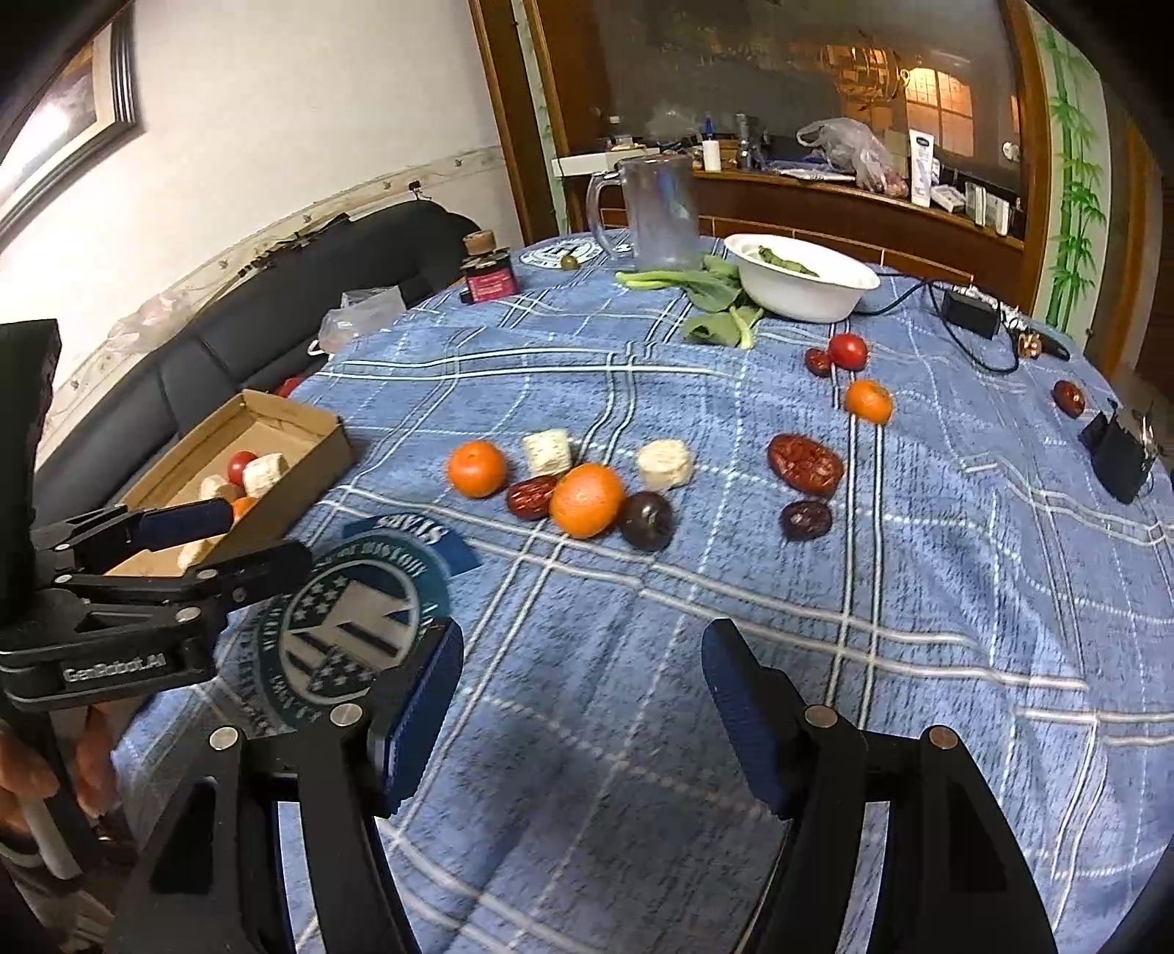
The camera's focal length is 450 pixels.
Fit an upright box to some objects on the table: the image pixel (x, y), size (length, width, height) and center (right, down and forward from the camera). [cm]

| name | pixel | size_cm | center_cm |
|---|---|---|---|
| dark brown round fruit | [646, 521] | [2.2, 2.0, 2.3] | [2.7, 2.3, 20.1] |

